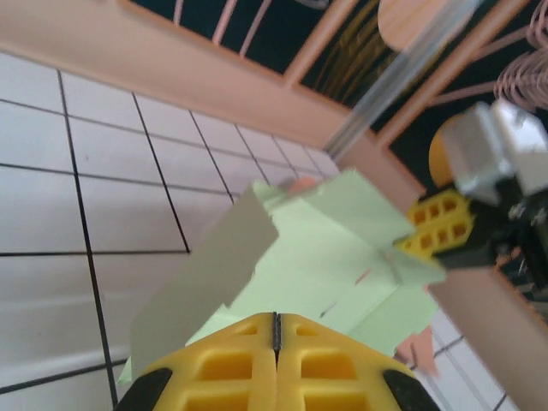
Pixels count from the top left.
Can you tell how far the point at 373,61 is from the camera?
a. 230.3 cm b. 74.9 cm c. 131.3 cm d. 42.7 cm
b. 74.9 cm
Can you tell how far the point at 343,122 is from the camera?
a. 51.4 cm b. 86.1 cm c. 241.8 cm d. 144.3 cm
b. 86.1 cm
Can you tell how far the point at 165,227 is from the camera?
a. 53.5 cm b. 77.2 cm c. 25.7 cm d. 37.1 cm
d. 37.1 cm
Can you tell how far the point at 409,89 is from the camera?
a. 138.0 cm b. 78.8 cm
b. 78.8 cm
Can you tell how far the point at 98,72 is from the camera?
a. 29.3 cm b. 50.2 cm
b. 50.2 cm
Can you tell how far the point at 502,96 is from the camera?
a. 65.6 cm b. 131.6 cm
a. 65.6 cm
